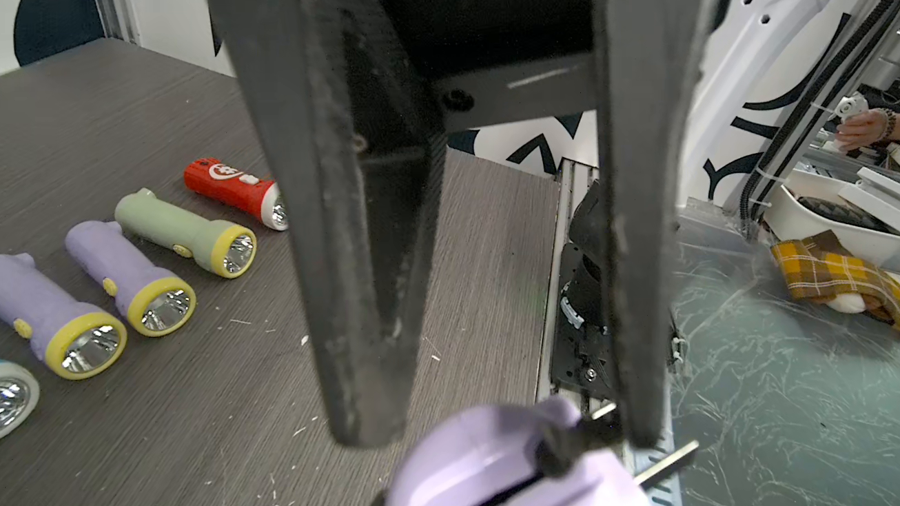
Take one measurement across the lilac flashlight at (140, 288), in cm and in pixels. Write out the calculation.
Actual span ~ 12.5 cm
Opposite edges: (71, 228), (182, 324)
Span in the image = sqrt((182 - 71)**2 + (324 - 228)**2) = 147 px
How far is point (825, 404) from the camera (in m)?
0.50
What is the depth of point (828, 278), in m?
0.60
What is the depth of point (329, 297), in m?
0.06
